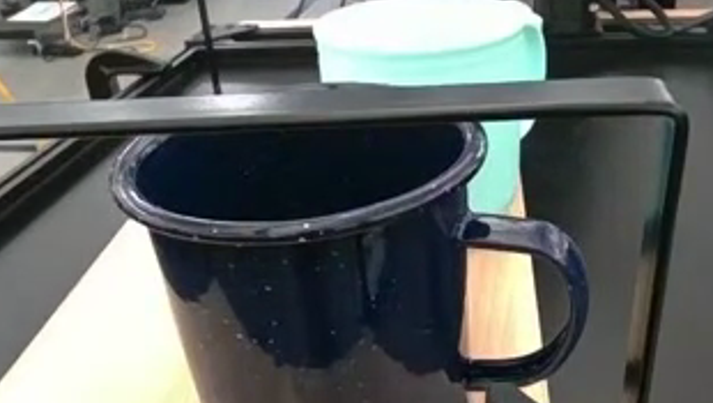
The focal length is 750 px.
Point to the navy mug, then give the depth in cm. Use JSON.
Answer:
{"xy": [323, 298], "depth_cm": 19.9}

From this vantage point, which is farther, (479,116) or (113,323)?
(113,323)

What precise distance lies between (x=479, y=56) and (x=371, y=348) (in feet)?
0.450

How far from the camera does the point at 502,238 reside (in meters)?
0.211

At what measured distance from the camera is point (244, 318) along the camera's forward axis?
204mm

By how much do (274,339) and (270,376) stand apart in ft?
0.048

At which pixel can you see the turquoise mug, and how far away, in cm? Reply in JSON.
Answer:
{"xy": [431, 42], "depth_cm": 30.0}

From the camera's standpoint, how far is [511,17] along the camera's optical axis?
32.2cm

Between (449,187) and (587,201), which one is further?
(587,201)

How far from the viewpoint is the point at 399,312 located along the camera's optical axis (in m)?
0.211

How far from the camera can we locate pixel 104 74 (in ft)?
2.417

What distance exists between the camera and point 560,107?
92mm

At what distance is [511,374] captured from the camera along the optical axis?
0.752 feet

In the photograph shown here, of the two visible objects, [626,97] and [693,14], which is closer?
[626,97]

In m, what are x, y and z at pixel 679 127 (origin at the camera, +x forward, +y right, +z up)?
(0.092, 0.040, 0.009)

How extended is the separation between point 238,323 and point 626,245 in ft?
0.895

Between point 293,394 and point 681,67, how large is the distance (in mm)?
560

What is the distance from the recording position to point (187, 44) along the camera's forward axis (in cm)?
77.9

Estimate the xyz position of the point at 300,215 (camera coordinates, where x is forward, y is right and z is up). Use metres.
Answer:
(0.259, -0.019, -0.005)
